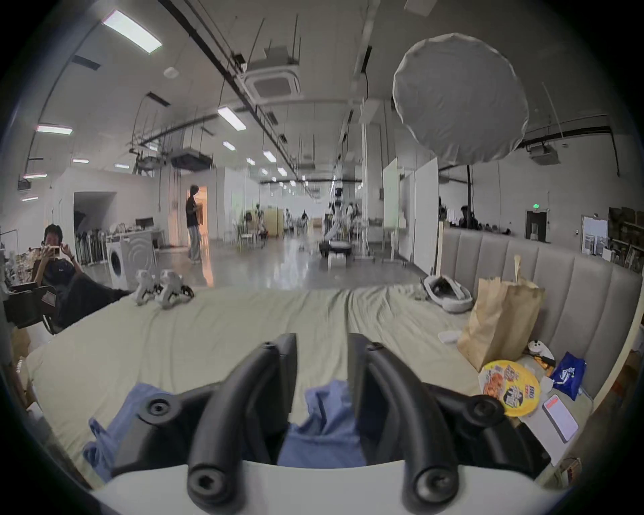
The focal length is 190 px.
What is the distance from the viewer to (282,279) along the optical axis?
2.952 m

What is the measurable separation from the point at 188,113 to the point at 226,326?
21.237ft

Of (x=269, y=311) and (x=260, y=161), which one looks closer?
(x=269, y=311)

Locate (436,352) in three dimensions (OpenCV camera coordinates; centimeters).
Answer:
(35.0, 29.0, 47.2)

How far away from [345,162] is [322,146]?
1139 millimetres

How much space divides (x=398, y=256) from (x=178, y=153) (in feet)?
24.557

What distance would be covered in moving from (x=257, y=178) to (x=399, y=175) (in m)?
5.541

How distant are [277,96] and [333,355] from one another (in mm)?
4068

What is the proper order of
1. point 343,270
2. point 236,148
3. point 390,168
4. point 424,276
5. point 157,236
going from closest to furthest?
point 424,276 < point 343,270 < point 390,168 < point 157,236 < point 236,148

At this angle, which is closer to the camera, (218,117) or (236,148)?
(218,117)

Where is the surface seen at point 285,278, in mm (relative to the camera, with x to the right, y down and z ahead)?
(-577, 333, 3020)

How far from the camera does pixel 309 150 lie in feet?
22.493

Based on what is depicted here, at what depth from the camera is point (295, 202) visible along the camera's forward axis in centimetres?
706.8

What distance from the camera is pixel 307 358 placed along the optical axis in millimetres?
497

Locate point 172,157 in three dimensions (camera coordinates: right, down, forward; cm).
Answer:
(-510.5, -343.8, 462.8)

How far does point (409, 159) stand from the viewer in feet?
19.173

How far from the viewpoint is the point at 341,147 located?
21.538ft

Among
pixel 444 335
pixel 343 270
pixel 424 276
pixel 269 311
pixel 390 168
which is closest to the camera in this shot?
pixel 444 335

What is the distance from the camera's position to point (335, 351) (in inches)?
20.66

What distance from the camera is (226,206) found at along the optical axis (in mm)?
6435

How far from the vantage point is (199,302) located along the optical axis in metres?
0.814

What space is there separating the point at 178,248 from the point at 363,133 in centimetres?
753.1

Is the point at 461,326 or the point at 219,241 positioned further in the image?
the point at 219,241
